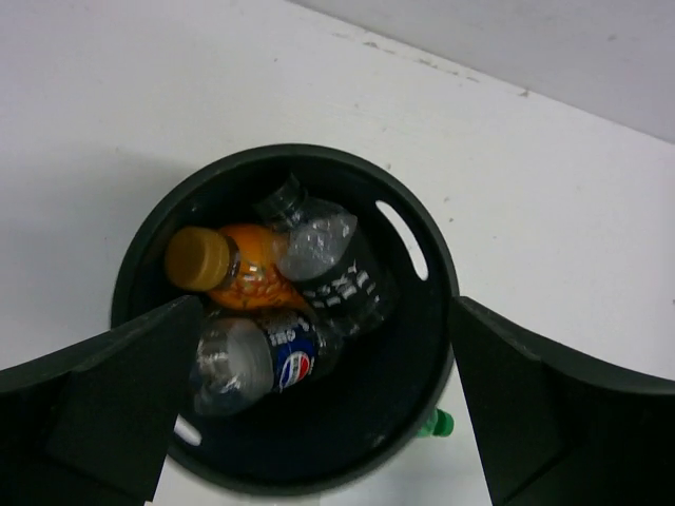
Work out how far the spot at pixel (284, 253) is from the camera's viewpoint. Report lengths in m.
0.263 m.
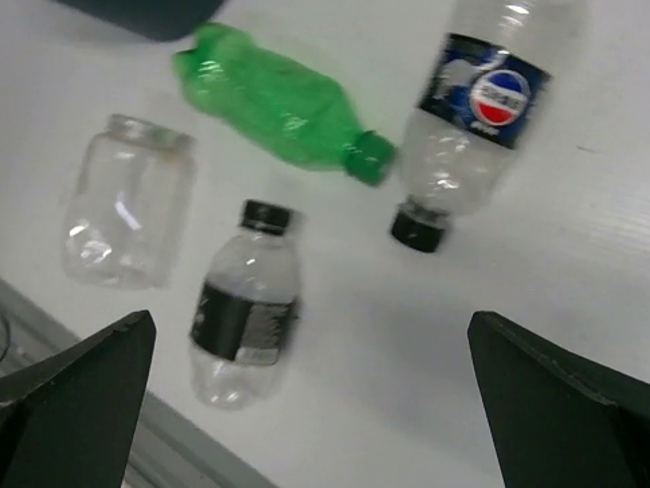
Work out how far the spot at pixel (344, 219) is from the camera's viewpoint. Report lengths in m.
0.350 m.
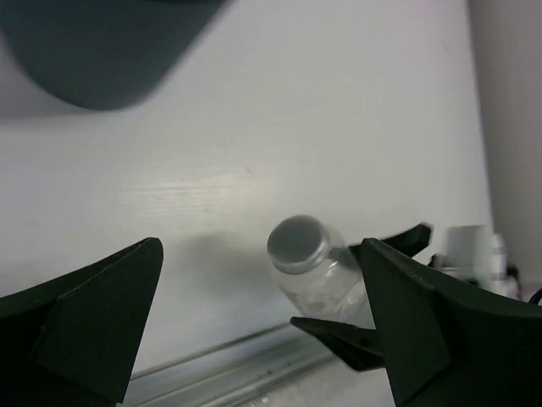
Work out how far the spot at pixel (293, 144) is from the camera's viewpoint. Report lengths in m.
0.467 m.
